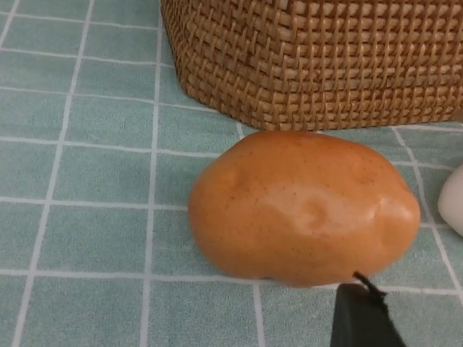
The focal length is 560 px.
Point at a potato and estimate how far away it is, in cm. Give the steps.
Pixel: (302, 207)
Edge pixels: (191, 191), (419, 228)
Size in the image = √((419 - 191)² + (228 - 191)²) = 231 px
Actual size ≈ 9.2 cm
Depth = focal length · actual size / size in the image = 560 · 9.2 / 231 = 22.3 cm
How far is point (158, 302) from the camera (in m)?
0.235
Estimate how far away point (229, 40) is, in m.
0.292
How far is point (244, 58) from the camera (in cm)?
29.1
